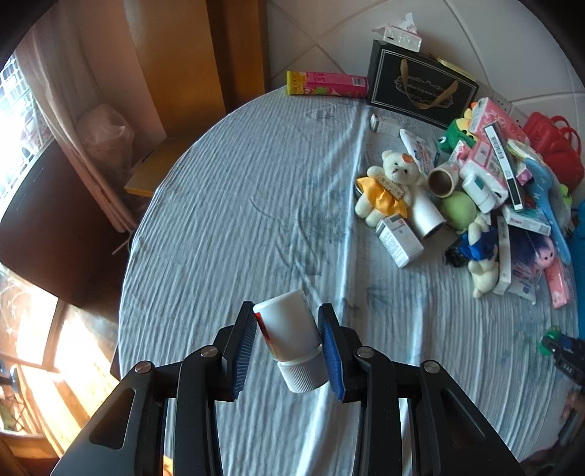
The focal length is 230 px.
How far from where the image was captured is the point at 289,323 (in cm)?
10.1

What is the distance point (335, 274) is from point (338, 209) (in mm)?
97

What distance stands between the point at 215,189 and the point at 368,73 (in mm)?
506

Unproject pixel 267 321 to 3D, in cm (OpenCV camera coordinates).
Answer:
(-1.0, 3.3, 10.3)

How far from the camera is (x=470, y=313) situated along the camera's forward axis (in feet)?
0.771

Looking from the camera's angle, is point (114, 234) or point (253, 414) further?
point (114, 234)

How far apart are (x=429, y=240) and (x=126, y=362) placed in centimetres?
45.5

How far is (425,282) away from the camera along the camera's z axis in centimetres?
25.9

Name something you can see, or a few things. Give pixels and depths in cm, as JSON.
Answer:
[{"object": "black gift bag", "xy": [420, 84], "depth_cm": 36.6}, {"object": "pale blue tablecloth", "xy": [238, 204], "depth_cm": 31.7}, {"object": "white bear", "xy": [391, 182], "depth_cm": 26.7}, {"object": "white bottle", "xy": [287, 323], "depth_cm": 10.1}]

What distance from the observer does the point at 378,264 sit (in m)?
0.273

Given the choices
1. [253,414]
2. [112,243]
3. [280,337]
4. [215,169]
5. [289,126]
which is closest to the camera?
[280,337]

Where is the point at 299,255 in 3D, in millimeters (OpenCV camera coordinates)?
(13, 5, 280)

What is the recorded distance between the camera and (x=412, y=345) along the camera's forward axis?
0.223 m

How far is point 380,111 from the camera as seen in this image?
1.514 feet

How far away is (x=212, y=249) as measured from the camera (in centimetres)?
28.4

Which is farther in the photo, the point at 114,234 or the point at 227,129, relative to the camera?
the point at 114,234

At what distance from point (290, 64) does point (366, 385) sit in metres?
0.776

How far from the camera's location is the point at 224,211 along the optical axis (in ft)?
1.024
